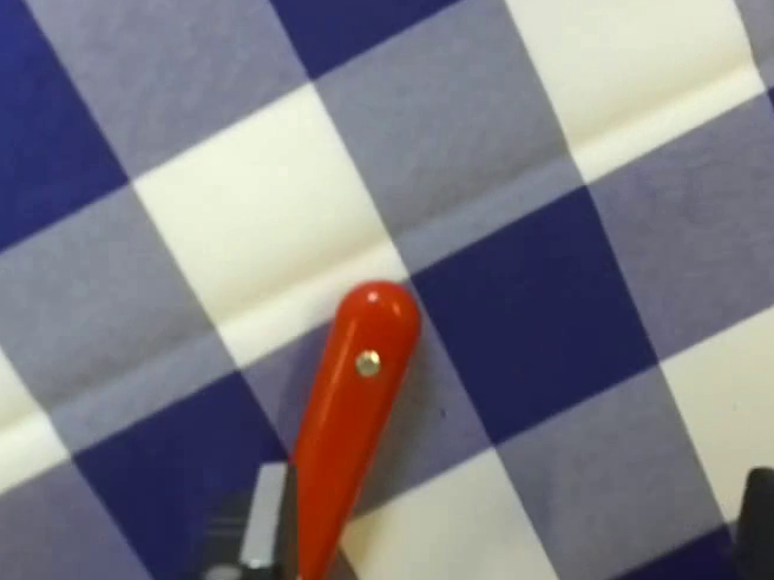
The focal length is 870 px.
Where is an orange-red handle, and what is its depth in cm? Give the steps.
Location: (378, 321)
Opposite edges: (301, 426), (373, 450)
Size in pixels = sqrt((373 - 301)^2 + (450 - 426)^2) = 76 px
Actual size: about 1.6 cm
Depth = focal length * actual size / size in pixels = 870 * 1.6 / 76 = 18.3 cm
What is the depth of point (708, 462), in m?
0.195
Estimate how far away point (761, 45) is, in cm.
17.1
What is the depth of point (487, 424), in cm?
18.9
